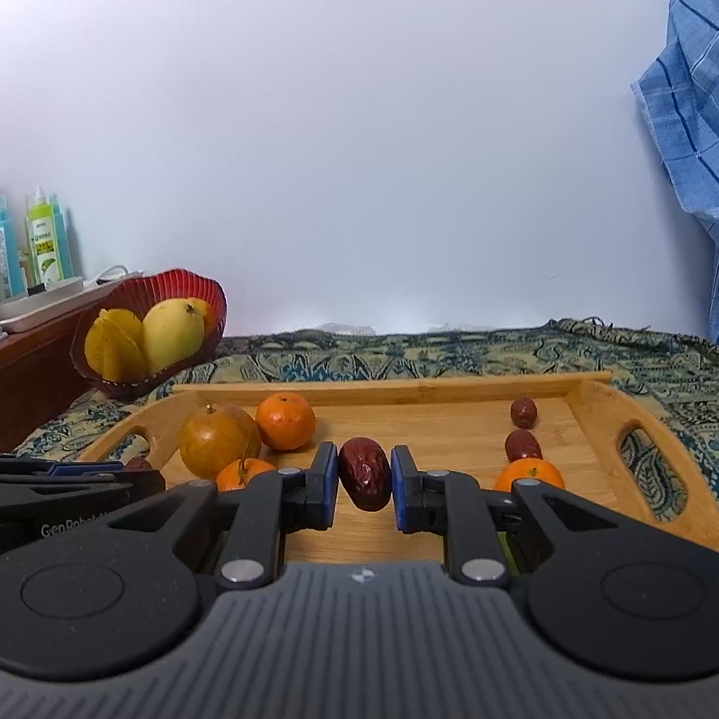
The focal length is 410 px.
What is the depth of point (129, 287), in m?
0.539
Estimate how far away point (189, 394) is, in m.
0.339
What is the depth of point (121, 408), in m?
0.396
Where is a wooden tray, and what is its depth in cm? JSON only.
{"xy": [457, 425], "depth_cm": 28.7}
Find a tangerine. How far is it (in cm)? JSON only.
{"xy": [285, 415], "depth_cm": 26.7}
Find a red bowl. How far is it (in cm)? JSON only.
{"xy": [137, 293], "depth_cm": 54.5}
